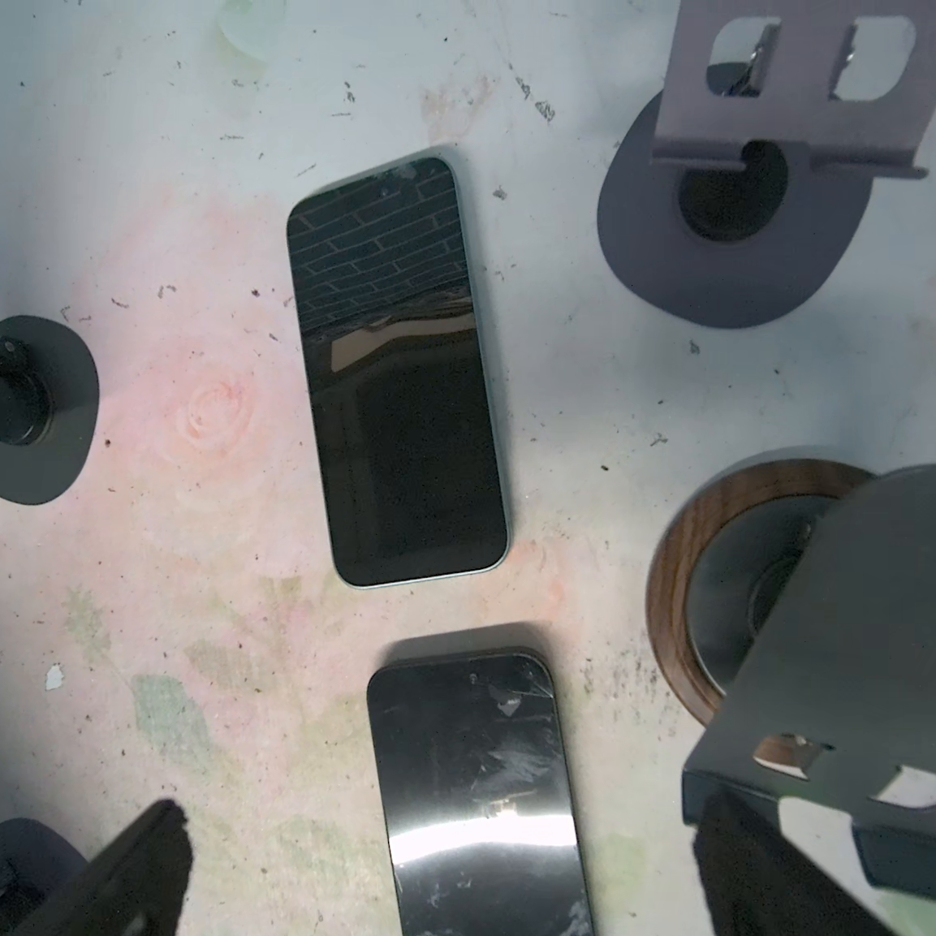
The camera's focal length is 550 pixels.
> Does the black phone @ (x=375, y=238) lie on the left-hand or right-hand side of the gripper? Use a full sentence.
Relative to my fingers, the black phone @ (x=375, y=238) is on my left.
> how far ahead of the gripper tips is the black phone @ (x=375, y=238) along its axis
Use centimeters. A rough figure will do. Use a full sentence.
Depth-wise, along the approach, the black phone @ (x=375, y=238) lies in front of the fingers by 17 centimeters.
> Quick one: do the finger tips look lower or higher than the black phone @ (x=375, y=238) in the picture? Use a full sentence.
In the picture, the finger tips appear lower than the black phone @ (x=375, y=238).
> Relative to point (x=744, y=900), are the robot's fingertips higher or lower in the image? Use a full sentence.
In the image, the robot's fingertips appear higher than point (x=744, y=900).
